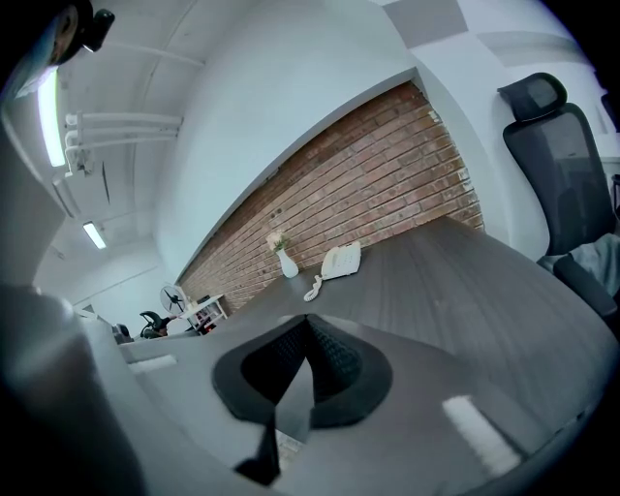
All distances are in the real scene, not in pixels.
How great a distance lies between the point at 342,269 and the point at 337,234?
1.036 feet

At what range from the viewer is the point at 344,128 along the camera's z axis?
25.81 inches

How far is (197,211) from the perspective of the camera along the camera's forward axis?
132.1 centimetres

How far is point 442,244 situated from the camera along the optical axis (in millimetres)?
393

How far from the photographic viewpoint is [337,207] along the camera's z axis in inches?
32.41

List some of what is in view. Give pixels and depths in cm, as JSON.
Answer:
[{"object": "telephone", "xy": [342, 259], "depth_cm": 66.7}]

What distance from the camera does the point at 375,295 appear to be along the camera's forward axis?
0.374 meters

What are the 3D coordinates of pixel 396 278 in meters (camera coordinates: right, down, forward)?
(0.261, 0.100, 0.391)

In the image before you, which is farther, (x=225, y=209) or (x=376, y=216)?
(x=225, y=209)

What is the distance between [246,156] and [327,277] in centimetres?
89.6

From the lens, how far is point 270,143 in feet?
2.397

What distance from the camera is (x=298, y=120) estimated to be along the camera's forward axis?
0.620 meters

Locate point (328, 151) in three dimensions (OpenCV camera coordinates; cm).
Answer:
(11.3, -52.2, 73.7)

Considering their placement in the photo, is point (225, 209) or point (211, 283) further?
point (211, 283)

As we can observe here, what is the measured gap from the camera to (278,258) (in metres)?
1.159

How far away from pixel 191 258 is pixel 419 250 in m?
2.576

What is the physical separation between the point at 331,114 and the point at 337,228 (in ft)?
1.983

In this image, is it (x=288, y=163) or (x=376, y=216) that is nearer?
(x=376, y=216)
